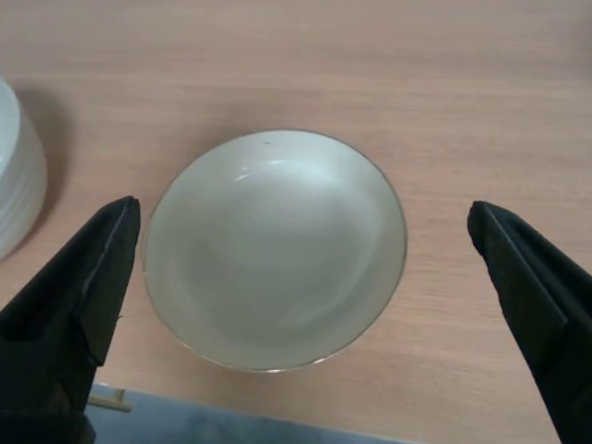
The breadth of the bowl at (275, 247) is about 14.0 centimetres.
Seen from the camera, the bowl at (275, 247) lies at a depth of 24.2 centimetres.
